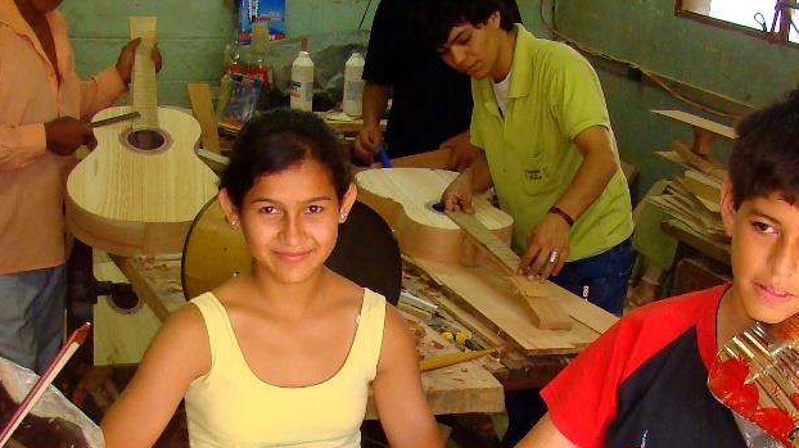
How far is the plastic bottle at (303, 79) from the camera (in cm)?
732.4
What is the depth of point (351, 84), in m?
7.340
